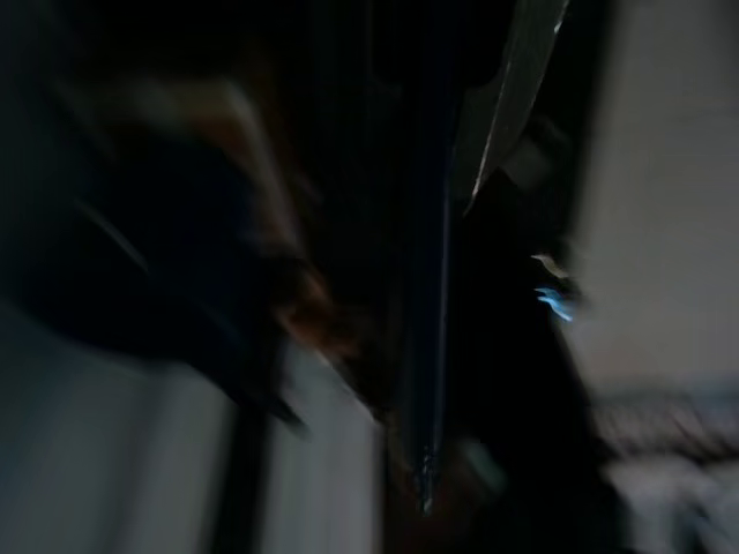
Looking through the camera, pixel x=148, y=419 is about 0.89m away.
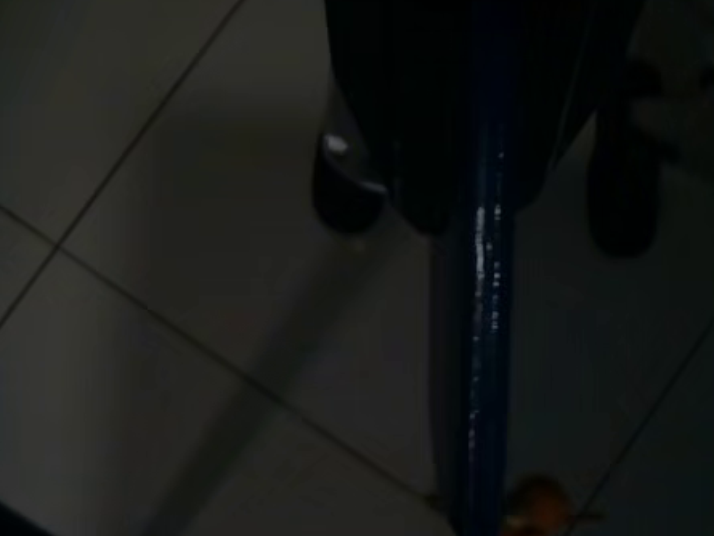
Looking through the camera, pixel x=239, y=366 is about 0.65m away.
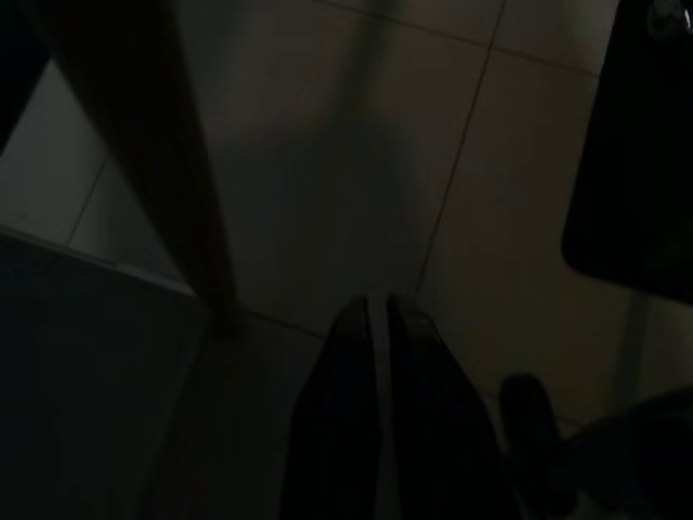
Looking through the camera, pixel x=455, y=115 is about 0.77m away.
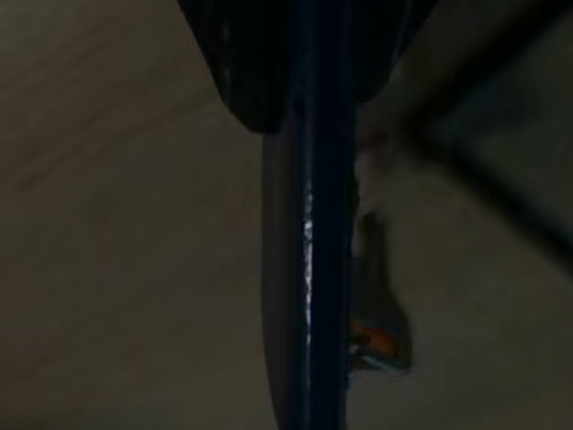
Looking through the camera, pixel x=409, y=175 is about 0.22m away.
